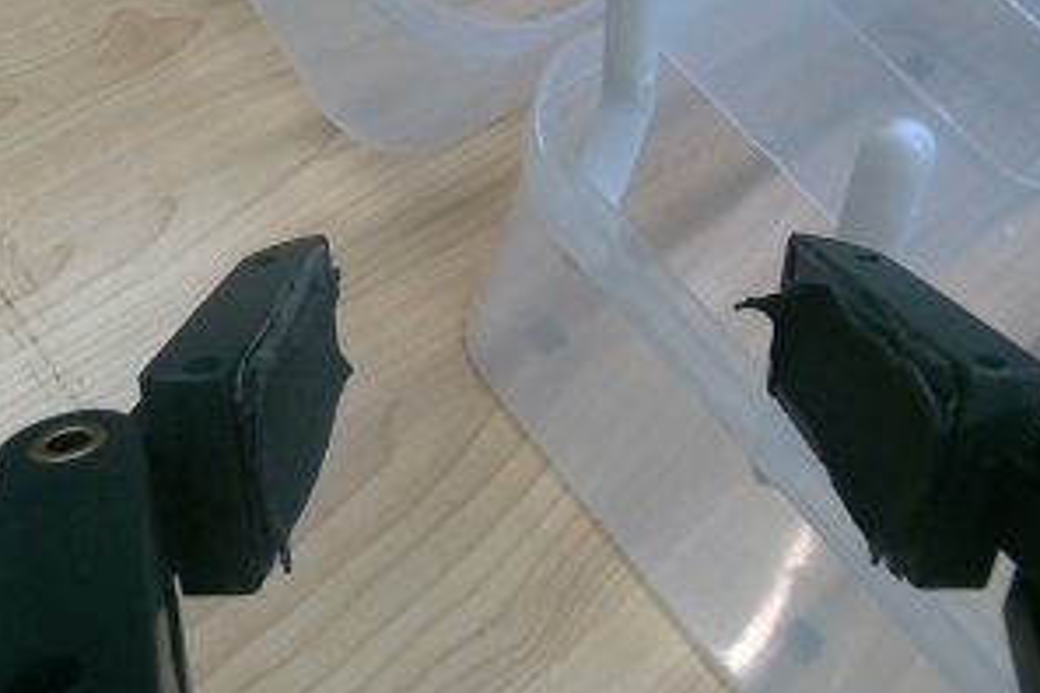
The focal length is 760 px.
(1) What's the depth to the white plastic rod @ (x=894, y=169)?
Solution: about 4.4 in
